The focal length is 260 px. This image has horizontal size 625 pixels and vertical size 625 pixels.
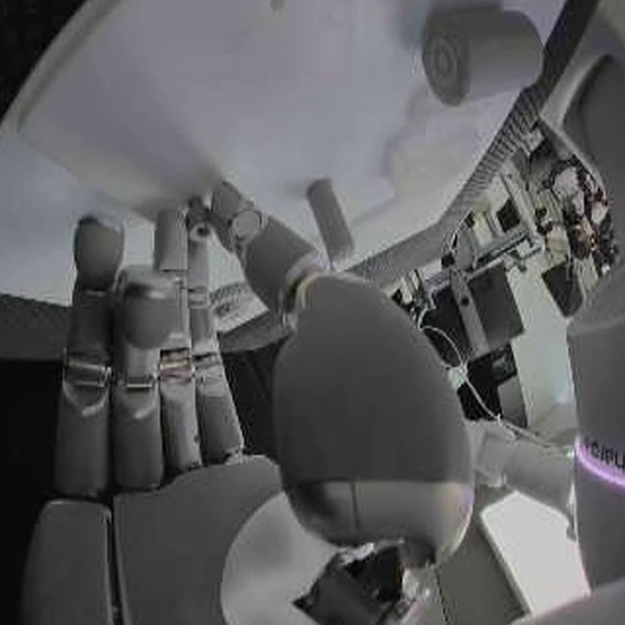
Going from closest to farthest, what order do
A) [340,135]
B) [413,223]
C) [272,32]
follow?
[272,32], [340,135], [413,223]

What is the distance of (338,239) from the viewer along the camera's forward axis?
0.457 ft

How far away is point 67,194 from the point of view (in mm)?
74

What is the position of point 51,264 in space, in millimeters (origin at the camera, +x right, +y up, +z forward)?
(-145, 22, 97)

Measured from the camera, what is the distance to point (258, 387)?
1528 millimetres

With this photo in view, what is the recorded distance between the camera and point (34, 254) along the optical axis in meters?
0.083

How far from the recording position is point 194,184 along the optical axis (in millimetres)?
104

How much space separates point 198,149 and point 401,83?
4.26 inches

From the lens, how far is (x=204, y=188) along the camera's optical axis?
110mm

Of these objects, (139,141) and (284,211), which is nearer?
(139,141)

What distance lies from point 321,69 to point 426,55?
55mm

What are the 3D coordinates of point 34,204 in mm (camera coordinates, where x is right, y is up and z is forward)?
(-116, 39, 64)

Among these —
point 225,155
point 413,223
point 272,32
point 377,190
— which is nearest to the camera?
point 272,32

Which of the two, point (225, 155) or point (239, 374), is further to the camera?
point (239, 374)

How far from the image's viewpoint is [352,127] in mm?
130

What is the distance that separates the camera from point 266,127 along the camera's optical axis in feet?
0.324

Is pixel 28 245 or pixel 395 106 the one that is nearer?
pixel 28 245

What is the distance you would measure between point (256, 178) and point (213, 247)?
0.071 metres

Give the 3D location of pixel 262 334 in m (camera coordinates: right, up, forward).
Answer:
(-0.115, -0.042, 0.600)

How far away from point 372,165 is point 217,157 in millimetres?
119

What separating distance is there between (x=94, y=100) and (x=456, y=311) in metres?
1.475

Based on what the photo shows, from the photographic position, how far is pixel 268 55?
0.071 m

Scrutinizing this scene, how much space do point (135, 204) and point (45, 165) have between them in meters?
0.042
